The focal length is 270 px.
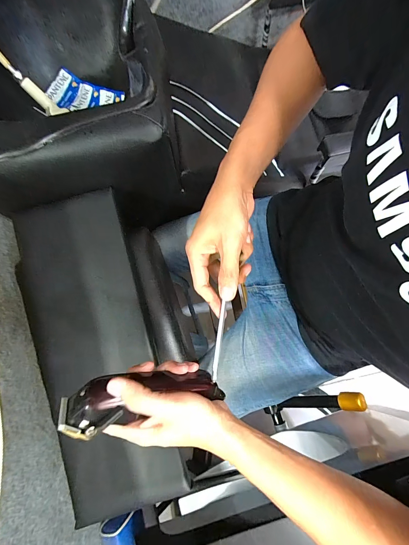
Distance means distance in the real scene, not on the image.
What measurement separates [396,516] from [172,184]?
0.635 m

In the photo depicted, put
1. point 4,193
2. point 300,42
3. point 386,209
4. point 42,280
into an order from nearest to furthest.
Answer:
point 386,209, point 300,42, point 4,193, point 42,280

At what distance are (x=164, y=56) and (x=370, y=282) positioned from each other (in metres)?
0.638

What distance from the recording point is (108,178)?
1.763 ft

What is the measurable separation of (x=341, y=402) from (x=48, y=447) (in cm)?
62.5

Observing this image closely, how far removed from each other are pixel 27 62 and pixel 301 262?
749mm

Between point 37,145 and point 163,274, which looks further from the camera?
point 163,274

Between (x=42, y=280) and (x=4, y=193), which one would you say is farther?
(x=42, y=280)

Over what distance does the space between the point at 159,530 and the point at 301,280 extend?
1.301 feet

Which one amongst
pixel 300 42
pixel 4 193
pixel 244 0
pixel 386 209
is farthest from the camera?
pixel 244 0

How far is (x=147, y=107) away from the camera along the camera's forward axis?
46.3cm

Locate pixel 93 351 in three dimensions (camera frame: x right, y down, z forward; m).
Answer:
(-0.211, 0.151, 0.514)

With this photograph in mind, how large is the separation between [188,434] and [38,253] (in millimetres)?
475

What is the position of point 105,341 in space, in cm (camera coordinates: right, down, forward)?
(-18.8, 13.1, 51.3)

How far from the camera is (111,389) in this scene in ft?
0.863

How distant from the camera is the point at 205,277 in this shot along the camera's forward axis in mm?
329

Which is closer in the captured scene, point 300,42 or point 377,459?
point 300,42

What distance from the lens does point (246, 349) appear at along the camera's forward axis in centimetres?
55.8

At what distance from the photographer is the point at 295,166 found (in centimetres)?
75.5

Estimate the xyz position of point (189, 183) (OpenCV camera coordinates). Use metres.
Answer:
(-0.035, -0.210, 0.638)

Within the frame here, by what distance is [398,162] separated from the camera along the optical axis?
0.222 m

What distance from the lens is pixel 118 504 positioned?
1.549 feet

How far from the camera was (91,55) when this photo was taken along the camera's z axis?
26.16 inches
